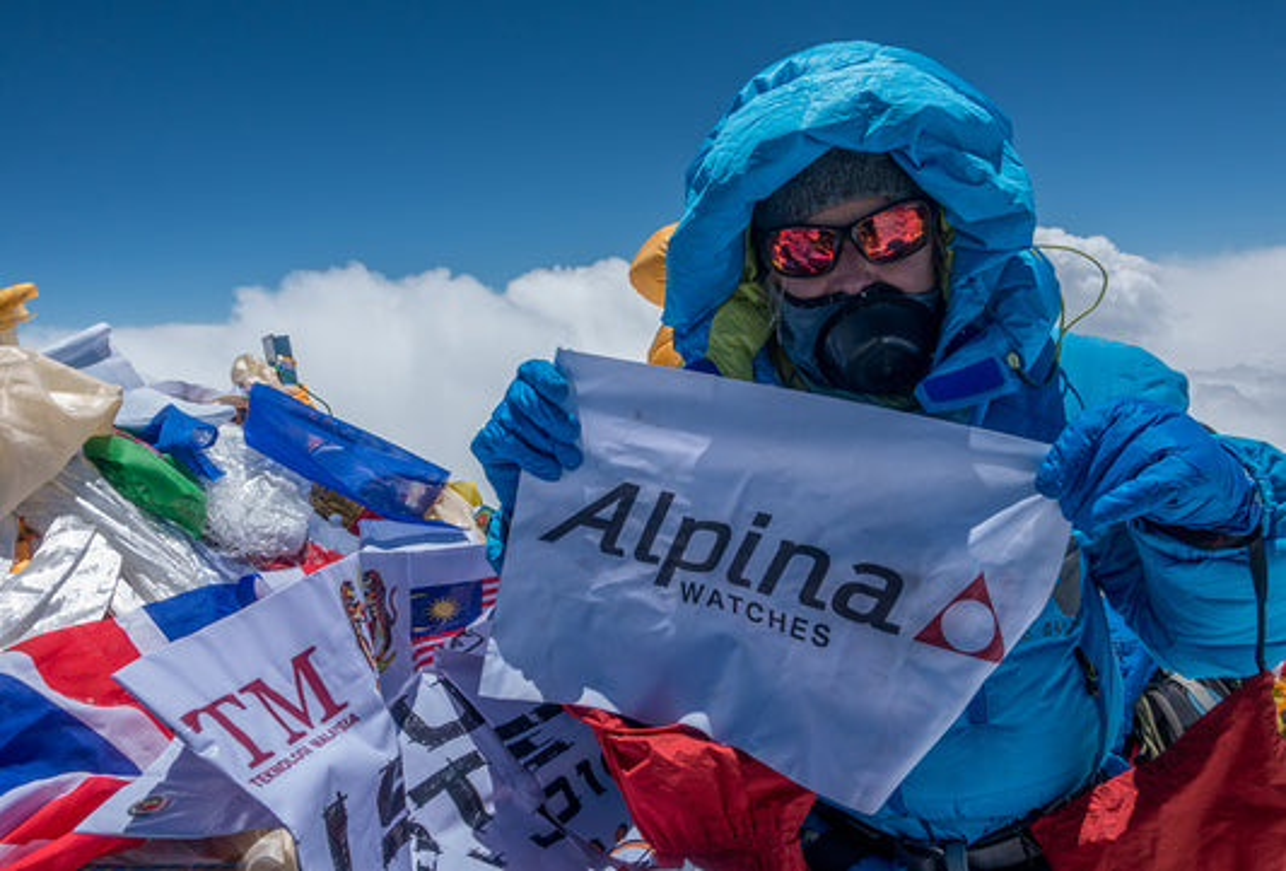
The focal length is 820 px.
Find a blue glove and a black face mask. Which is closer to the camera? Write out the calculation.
Blue glove: pixel (1147, 471), depth ≈ 62.6 cm
Black face mask: pixel (862, 338), depth ≈ 78.0 cm
Depths: 62.6 < 78.0
Answer: blue glove
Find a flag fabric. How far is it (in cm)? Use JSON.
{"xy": [770, 570], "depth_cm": 80.0}
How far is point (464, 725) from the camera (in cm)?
105.3
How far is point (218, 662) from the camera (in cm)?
84.9
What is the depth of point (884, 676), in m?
0.749
